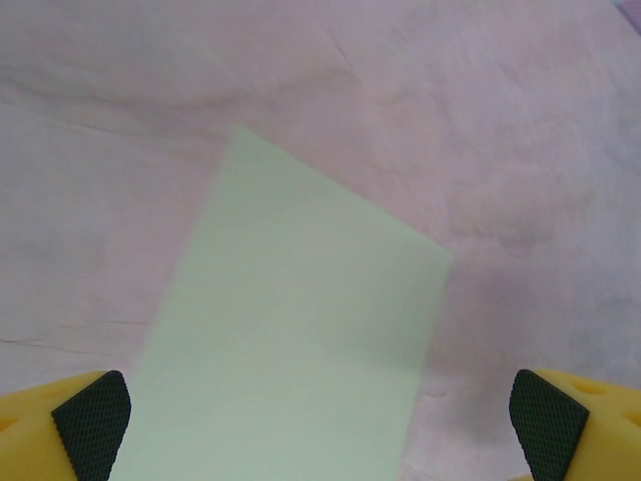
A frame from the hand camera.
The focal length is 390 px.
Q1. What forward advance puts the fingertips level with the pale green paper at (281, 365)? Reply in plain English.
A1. 104 mm or so.

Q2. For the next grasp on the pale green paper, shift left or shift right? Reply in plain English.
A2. It's left for the pale green paper.

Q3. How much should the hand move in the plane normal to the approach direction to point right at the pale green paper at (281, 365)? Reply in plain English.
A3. Move the gripper 19 mm left and 90 mm down.

